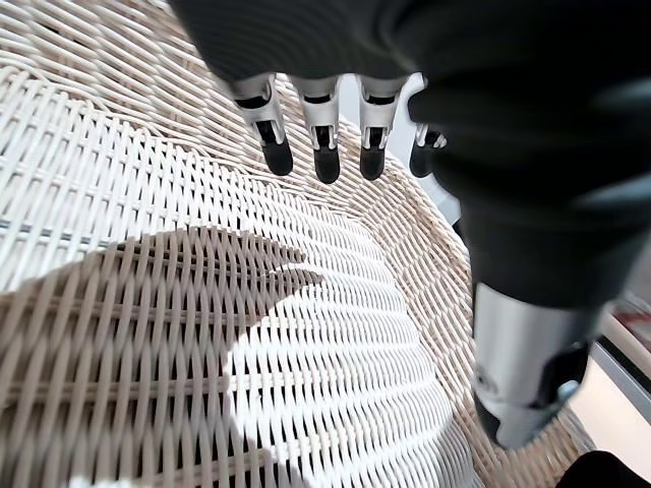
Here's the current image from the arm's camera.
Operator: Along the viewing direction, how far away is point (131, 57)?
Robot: 0.16 meters
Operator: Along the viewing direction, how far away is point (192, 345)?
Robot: 0.12 meters
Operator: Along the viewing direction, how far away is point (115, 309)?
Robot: 0.11 meters
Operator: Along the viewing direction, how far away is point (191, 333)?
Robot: 0.12 meters
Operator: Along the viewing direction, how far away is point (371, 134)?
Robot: 0.14 meters
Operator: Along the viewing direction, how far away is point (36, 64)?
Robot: 0.15 meters
